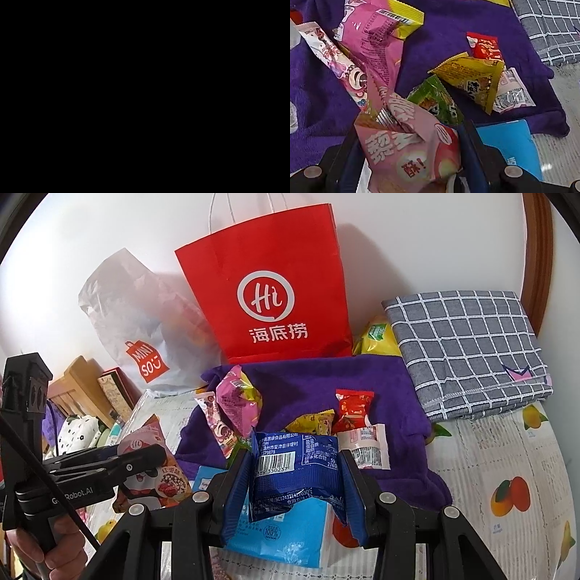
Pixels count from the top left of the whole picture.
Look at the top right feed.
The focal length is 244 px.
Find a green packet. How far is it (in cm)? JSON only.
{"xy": [436, 101], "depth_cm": 22.4}
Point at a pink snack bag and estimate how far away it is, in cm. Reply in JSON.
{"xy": [417, 161], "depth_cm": 8.4}
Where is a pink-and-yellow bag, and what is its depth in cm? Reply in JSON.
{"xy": [377, 26], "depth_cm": 23.7}
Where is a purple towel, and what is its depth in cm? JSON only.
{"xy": [448, 26], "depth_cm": 36.4}
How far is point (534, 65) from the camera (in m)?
0.339
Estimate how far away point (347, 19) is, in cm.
24.3
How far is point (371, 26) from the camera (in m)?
0.237
